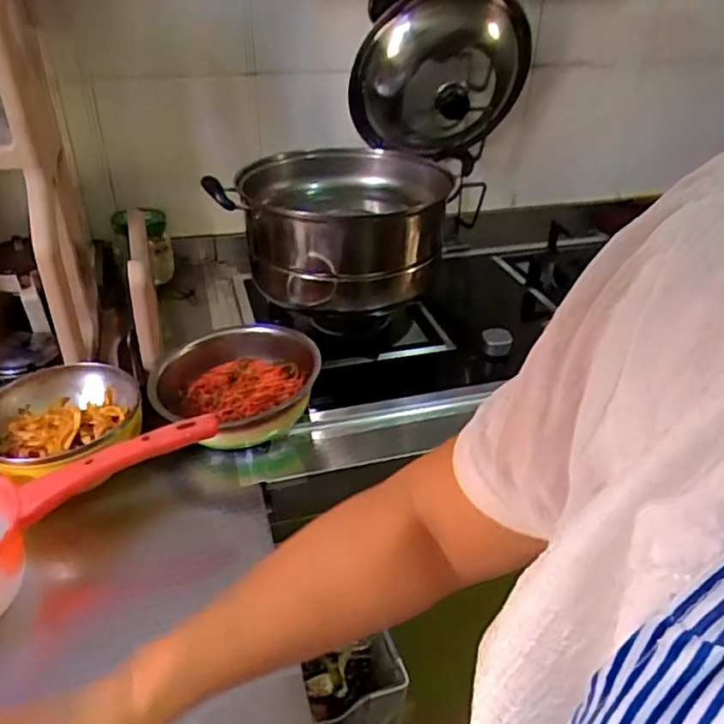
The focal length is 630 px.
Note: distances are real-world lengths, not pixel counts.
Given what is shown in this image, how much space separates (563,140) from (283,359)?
0.785 m

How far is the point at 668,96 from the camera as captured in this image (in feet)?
4.221

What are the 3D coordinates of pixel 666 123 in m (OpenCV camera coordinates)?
(0.642, -0.504, 1.321)

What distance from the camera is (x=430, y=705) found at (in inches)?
51.14

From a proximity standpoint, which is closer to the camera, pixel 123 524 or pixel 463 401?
pixel 123 524

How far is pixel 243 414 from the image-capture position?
2.408ft

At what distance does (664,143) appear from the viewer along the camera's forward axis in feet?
4.404

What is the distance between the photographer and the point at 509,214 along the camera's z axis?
1.254 m

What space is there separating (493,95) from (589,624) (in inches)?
39.50

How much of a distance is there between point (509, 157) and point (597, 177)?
261 millimetres

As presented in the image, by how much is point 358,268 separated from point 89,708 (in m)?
0.612

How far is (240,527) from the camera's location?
0.717 meters

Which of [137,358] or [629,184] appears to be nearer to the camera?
[137,358]

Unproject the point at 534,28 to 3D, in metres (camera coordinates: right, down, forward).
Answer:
(0.297, -0.573, 1.075)

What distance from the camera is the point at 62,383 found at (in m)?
0.715

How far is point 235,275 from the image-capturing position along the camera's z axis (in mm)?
1107

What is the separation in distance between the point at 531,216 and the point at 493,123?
0.831 feet

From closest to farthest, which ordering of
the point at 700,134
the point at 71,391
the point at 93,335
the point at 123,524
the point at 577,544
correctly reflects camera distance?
the point at 577,544
the point at 123,524
the point at 71,391
the point at 93,335
the point at 700,134

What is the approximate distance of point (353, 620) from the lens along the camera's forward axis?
1.178 feet

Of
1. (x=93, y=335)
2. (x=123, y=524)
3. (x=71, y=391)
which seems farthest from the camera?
(x=93, y=335)

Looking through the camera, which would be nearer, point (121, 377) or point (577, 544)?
point (577, 544)

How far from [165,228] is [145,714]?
906 millimetres

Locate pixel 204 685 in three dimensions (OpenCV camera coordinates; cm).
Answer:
(-8.2, 16.9, 32.6)
